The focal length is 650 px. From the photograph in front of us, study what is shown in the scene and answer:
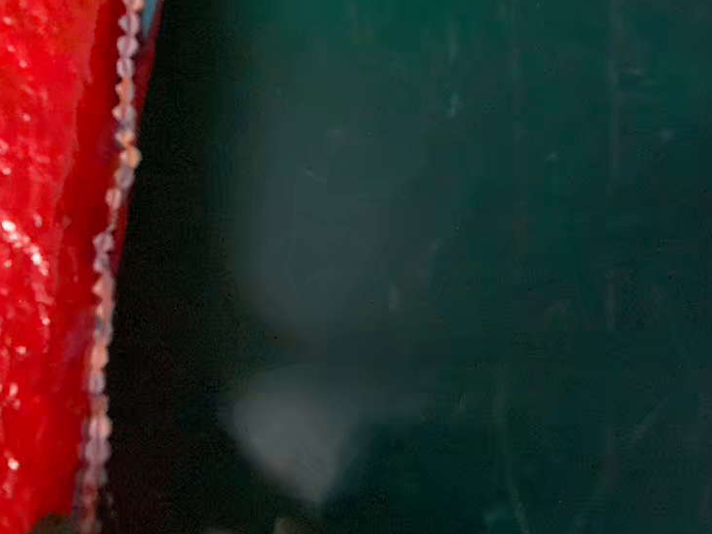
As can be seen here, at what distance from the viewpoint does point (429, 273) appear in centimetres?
10.9

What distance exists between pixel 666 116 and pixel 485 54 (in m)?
0.024

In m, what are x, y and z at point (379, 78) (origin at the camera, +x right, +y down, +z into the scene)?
(0.003, -0.028, 0.109)

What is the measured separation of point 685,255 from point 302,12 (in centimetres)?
6.3

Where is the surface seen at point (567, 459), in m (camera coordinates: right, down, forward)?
(0.027, 0.024, 0.108)

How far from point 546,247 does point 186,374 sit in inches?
2.32

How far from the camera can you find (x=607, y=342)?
107mm

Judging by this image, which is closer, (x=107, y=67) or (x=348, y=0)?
(x=107, y=67)

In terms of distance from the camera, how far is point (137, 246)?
0.113m

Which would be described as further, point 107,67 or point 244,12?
point 244,12

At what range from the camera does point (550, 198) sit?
107 mm

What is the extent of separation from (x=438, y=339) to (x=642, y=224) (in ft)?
0.100

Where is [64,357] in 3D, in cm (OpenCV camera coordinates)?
(-4.1, 1.3, 8.7)

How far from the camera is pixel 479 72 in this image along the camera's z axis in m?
0.107

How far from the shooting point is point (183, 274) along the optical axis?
113 mm

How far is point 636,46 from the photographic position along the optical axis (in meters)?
0.106

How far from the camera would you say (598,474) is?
0.108m

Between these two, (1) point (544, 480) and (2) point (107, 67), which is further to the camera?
(1) point (544, 480)

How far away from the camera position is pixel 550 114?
0.350 ft

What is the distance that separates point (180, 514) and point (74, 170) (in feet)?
0.199

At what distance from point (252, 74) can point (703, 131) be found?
6.3cm
